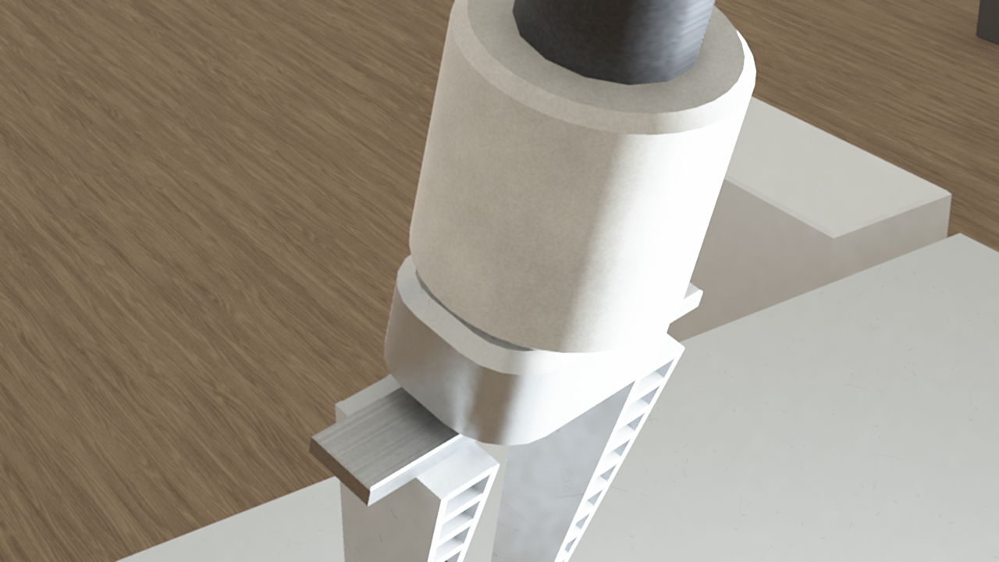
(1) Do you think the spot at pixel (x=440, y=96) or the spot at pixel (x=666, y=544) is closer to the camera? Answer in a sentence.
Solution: That's the spot at pixel (x=440, y=96).
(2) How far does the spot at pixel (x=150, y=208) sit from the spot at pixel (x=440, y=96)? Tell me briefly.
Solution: About 2.75 meters apart.
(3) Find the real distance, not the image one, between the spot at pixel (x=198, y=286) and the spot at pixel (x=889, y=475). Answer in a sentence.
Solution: It comes to 1.81 meters.
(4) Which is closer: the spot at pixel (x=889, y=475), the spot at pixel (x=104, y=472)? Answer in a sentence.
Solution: I'd say the spot at pixel (x=889, y=475).
